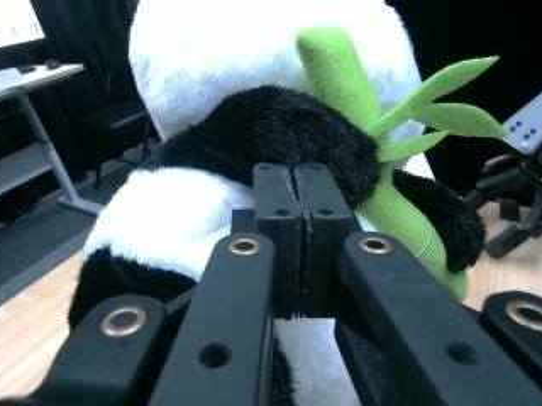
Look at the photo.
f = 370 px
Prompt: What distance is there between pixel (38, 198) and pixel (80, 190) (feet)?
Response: 0.8

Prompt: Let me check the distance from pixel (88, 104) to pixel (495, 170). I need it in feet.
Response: 8.3

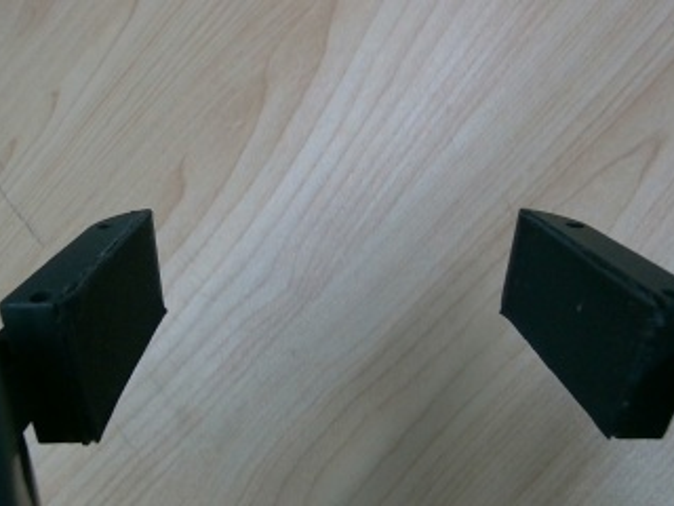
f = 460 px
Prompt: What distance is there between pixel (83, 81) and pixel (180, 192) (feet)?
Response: 0.3

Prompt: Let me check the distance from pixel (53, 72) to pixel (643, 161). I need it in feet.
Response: 0.9

